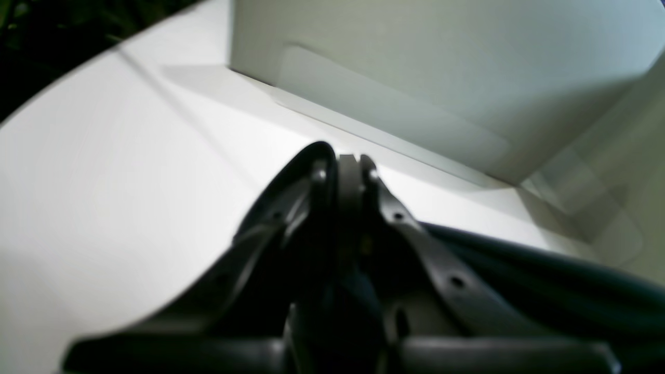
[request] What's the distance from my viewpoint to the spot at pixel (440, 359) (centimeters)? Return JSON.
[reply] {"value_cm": 4.1}
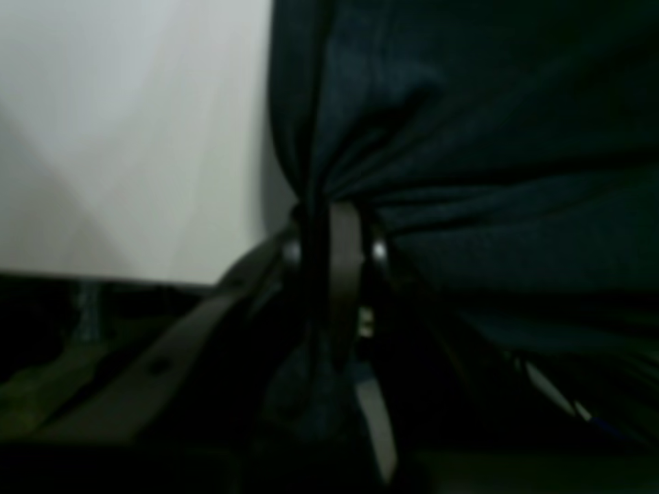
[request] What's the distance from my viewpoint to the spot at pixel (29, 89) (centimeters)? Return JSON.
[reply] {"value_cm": 13.8}
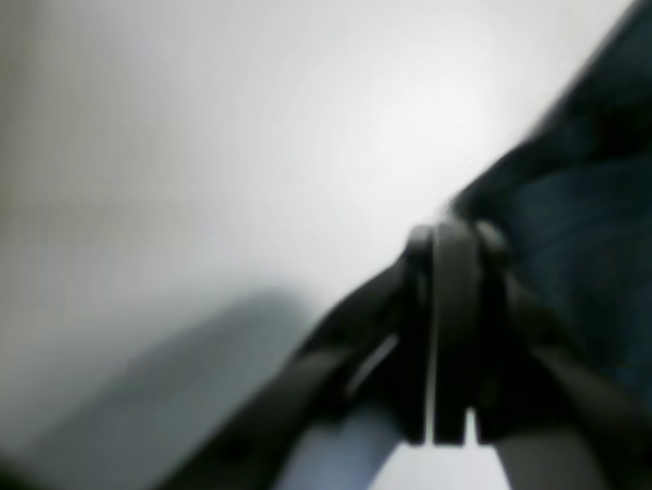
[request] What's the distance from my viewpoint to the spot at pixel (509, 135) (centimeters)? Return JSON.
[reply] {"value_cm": 16.1}
